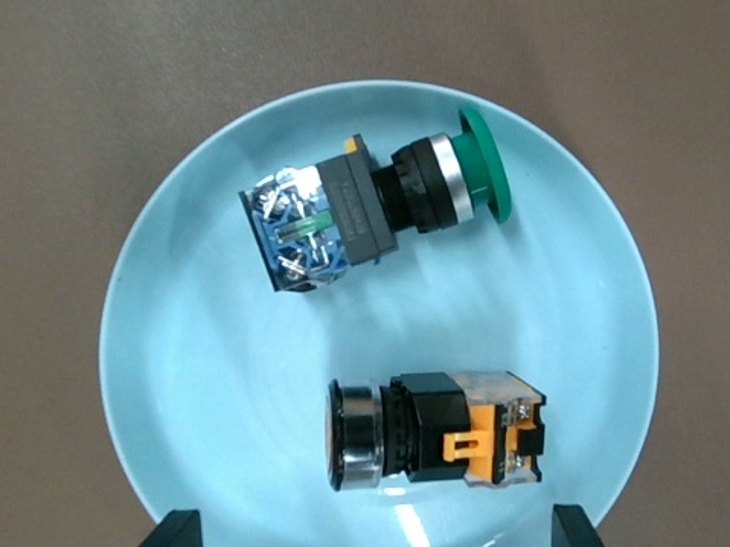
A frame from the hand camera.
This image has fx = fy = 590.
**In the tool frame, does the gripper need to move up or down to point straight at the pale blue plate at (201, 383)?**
up

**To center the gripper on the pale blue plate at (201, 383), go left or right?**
left

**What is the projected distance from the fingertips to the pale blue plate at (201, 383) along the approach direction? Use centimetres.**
4.7 cm

